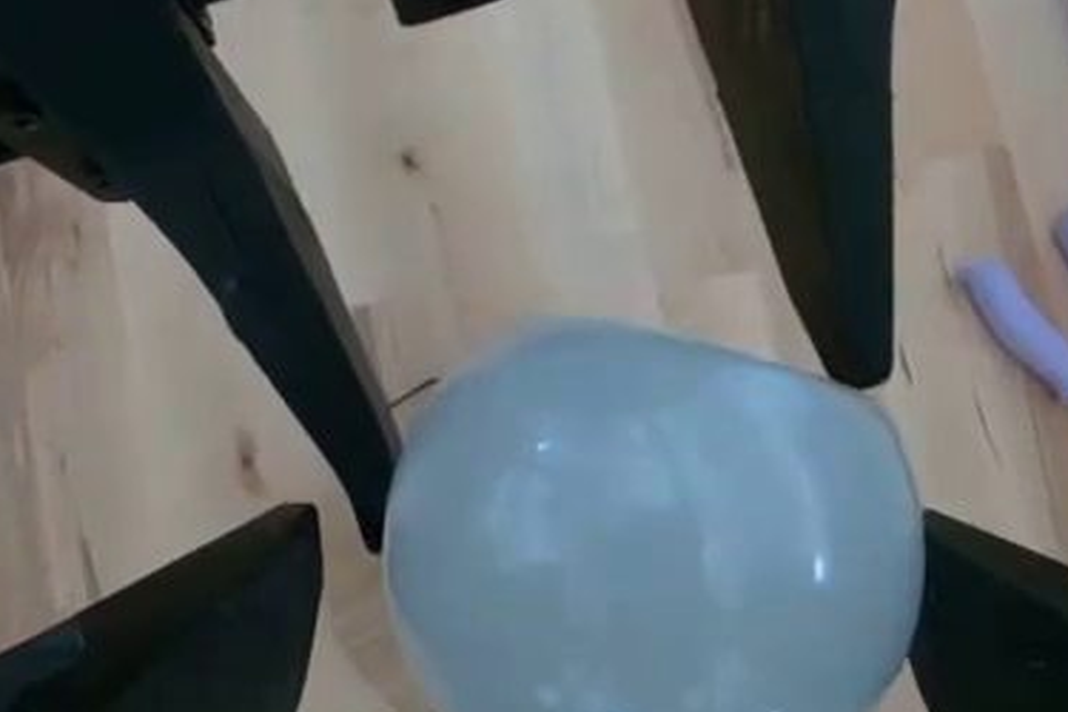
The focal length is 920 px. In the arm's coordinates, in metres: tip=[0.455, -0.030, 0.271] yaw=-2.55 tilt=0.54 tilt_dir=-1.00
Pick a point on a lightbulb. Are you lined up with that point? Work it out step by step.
Lightbulb: at (645, 576)
Where the gripper would land: (610, 531)
Gap right in the picture ~ 0.002 m
Gap up in the picture ~ -0.005 m
Picture right, in the arm's axes = (cos(yaw), sin(yaw)) = (cos(-2.55), sin(-2.55)) = (-0.830, -0.558)
Picture up, in the arm's axes = (-sin(yaw), cos(yaw)) = (0.558, -0.830)
Move = gap right * picture right + gap up * picture up = 0.002 * (-0.830, -0.558) + (-0.005) * (0.558, -0.830) = (-0.004, 0.003) m
Goal = tip + move = (0.455, -0.030) + (-0.004, 0.003) = (0.451, -0.027) m
Length of the move = sqrt((-0.004)**2 + 0.003**2) = 0.005 m
Lined up (within 0.02 m)? 0.005 < 0.02, so yes
